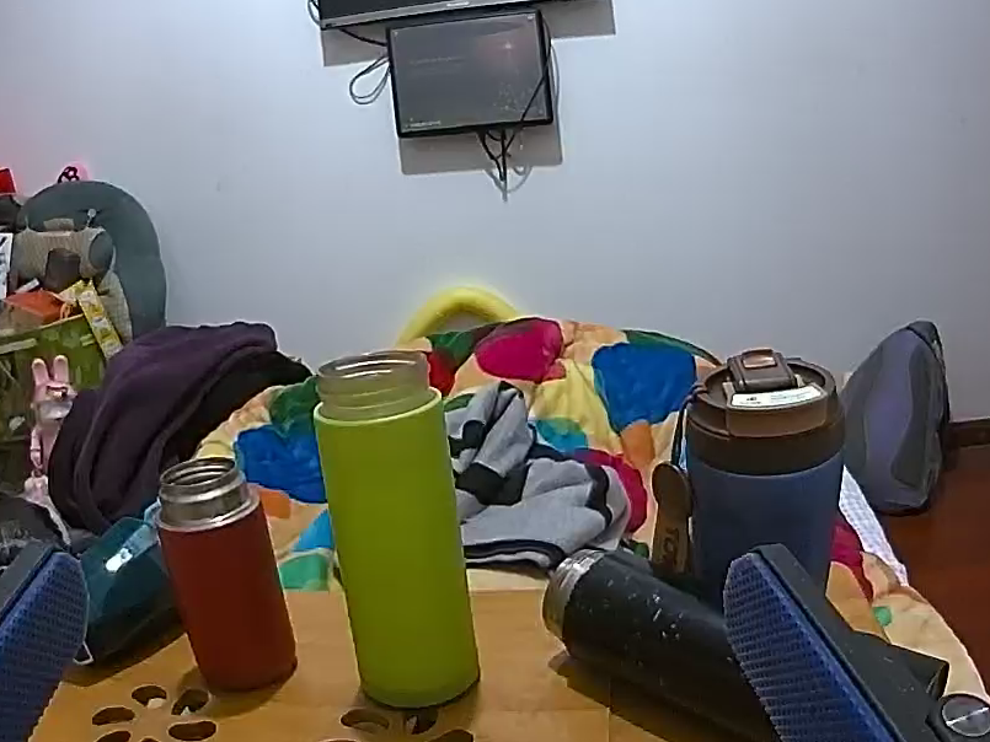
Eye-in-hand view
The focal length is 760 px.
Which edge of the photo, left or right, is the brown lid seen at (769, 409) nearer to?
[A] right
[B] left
A
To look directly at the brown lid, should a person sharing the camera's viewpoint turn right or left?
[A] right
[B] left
A
